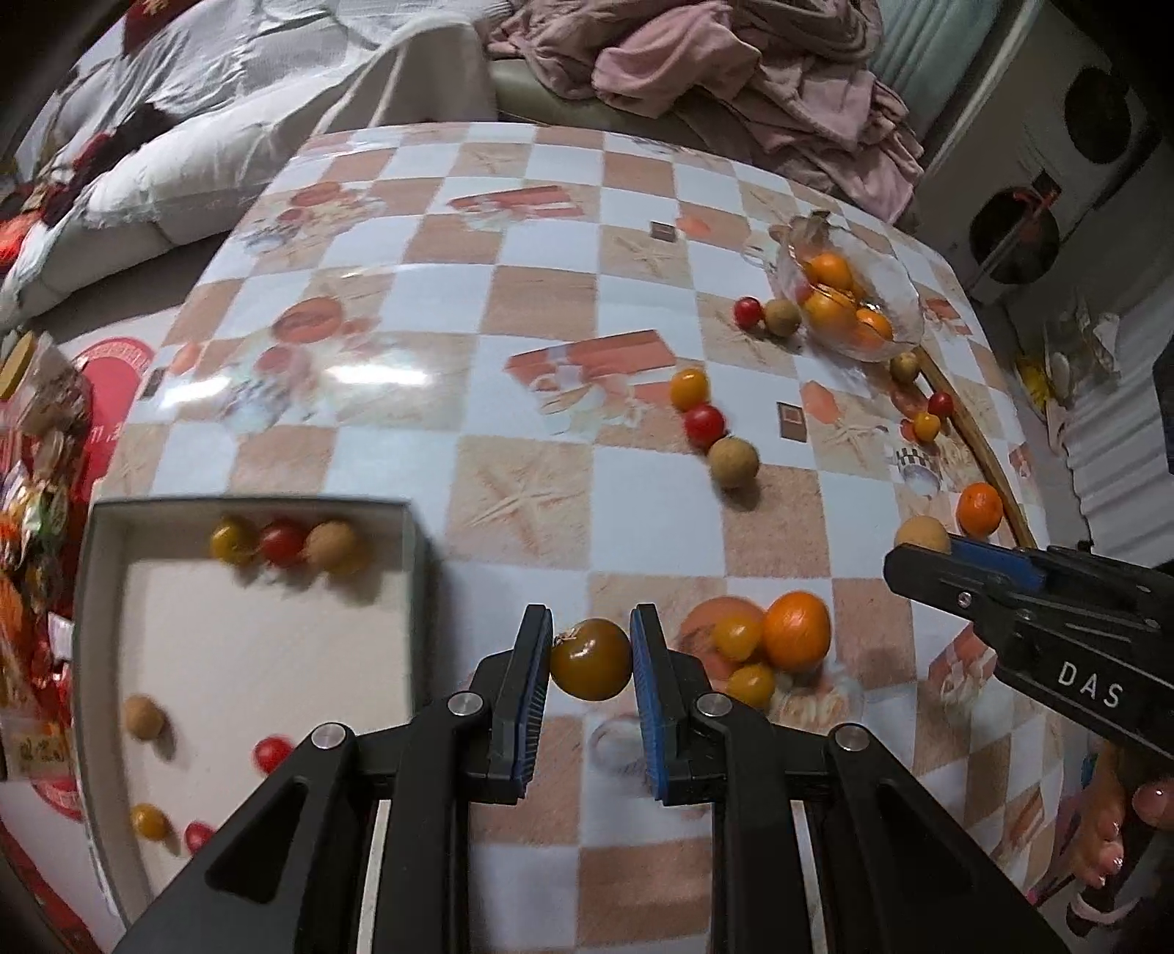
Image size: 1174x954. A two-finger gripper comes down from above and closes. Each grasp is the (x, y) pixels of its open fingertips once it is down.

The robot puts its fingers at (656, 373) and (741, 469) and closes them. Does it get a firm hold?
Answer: No

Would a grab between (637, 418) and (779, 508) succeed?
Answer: Yes

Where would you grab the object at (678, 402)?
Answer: [[669, 445], [732, 423]]

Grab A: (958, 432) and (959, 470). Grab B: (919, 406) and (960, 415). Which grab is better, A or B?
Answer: B

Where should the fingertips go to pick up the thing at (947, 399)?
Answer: [[940, 387], [942, 433]]

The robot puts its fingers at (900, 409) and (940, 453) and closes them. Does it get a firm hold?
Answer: Yes

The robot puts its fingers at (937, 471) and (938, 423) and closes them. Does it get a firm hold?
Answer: No

